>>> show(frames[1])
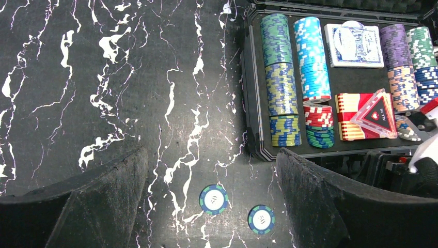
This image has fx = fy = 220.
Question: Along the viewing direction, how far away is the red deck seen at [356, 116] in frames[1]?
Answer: 30 centimeters

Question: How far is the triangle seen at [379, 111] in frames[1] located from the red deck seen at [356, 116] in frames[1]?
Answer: 3 centimeters

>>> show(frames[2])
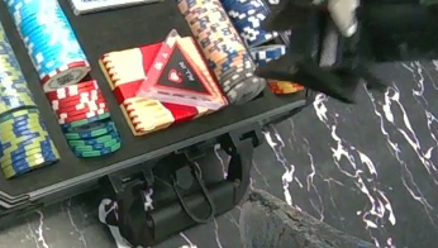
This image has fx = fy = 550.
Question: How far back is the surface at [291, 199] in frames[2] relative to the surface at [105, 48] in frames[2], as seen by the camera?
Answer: 12 centimeters

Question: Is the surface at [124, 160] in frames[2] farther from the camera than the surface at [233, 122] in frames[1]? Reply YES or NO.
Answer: YES

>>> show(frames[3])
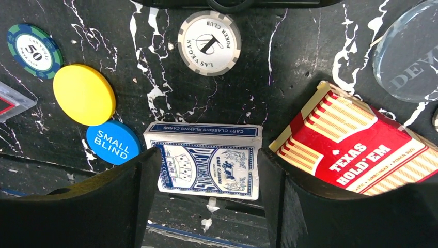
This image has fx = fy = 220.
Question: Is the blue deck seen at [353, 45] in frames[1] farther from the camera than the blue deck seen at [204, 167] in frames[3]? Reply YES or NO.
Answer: YES

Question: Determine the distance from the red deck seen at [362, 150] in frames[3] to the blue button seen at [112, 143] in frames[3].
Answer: 20 centimeters

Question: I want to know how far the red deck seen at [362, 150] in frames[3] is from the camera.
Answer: 15 centimeters

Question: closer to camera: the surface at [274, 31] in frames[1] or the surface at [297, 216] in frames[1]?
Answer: the surface at [297, 216] in frames[1]

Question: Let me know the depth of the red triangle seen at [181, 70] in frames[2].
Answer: 42 centimeters

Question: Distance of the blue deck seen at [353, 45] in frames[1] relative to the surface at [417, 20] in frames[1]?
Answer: 16 centimeters

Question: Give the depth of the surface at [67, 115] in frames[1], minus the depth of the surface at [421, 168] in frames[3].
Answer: 14 centimeters

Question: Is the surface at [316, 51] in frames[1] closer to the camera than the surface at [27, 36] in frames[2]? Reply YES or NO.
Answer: YES

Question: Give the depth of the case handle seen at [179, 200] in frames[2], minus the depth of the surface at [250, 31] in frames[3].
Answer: 29 centimeters

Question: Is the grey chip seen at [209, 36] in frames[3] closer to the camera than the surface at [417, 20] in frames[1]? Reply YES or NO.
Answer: YES

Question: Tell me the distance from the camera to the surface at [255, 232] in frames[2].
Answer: 14 centimeters

